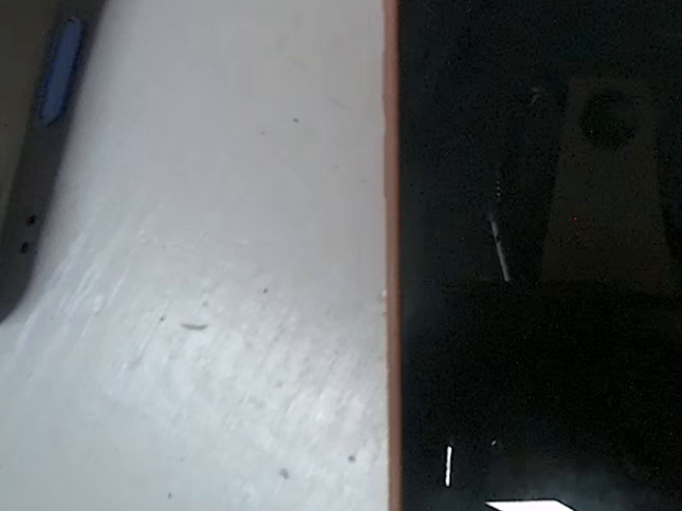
Q: What's the depth to the phone at pixel (594, 222)?
[1] 12.2 cm
[2] 8.0 cm
[3] 5.2 cm
A: [1]
Q: How far into the scene is the surface at (183, 358), counting from the camera?
[1] 84.1 cm
[2] 48.2 cm
[3] 27.6 cm
[4] 15.8 cm
A: [4]
Q: Guess how far the surface at (241, 243) is from the lens.
[1] 8.2 cm
[2] 15.1 cm
[3] 4.4 cm
A: [2]
Q: Give me the range from the camera to the surface at (320, 405).
[1] 15.2 cm
[2] 9.4 cm
[3] 24.5 cm
A: [1]
Q: How far would I have to move to get from the phone at pixel (594, 222) to the surface at (160, 92) in a straight line?
[1] 8.4 cm
[2] 5.4 cm
A: [1]
Q: The surface at (505, 233) vs the surface at (160, 92), which is nearer the lens?
[1] the surface at (505, 233)
[2] the surface at (160, 92)
A: [1]
